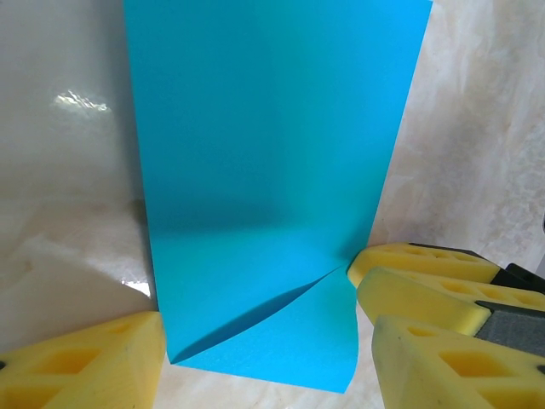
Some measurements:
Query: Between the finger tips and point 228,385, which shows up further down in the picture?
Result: point 228,385
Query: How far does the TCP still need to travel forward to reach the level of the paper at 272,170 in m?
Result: 0.025 metres
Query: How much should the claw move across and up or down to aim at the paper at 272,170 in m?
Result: right 0.001 metres; up 0.038 metres
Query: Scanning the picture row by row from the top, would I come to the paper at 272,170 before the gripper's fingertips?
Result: yes
